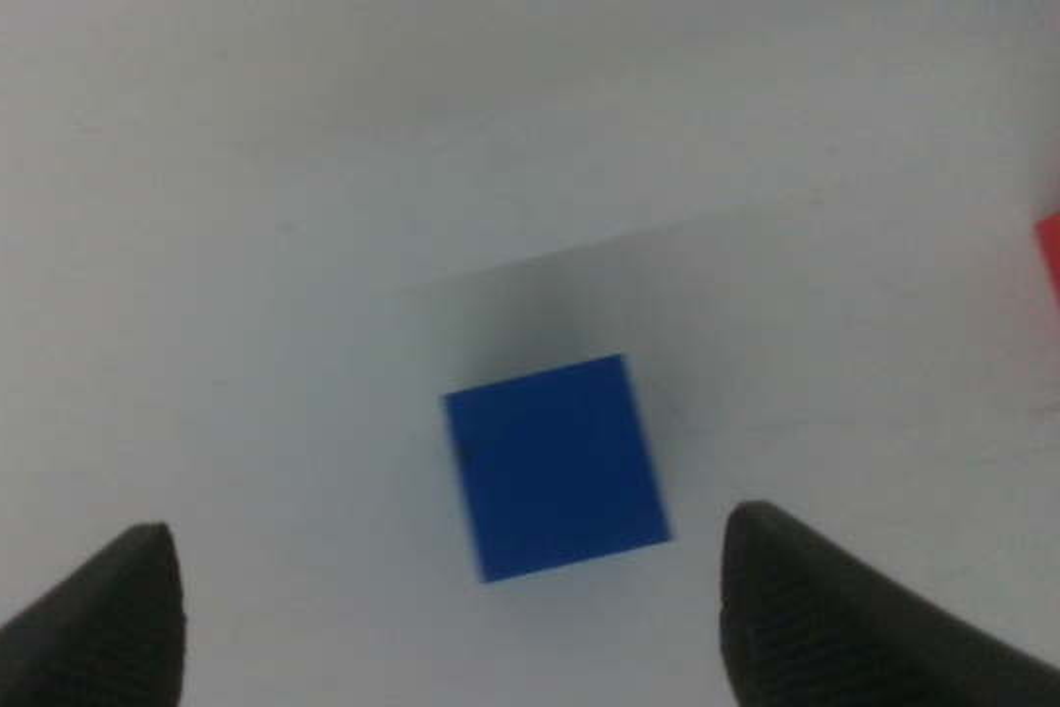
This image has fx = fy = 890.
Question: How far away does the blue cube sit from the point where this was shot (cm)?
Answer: 22.6 centimetres

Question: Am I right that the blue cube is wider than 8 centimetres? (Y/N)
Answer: N

